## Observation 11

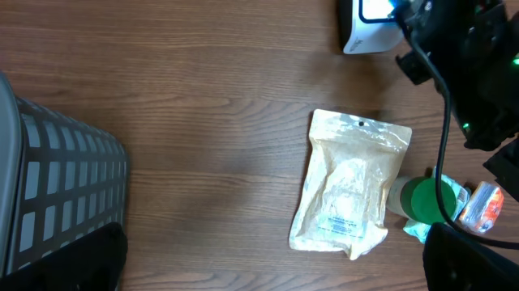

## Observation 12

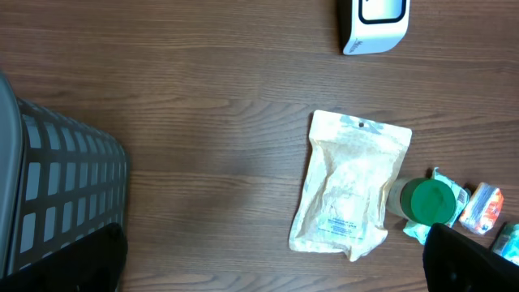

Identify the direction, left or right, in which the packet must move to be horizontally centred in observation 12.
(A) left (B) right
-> A
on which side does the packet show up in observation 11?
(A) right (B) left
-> A
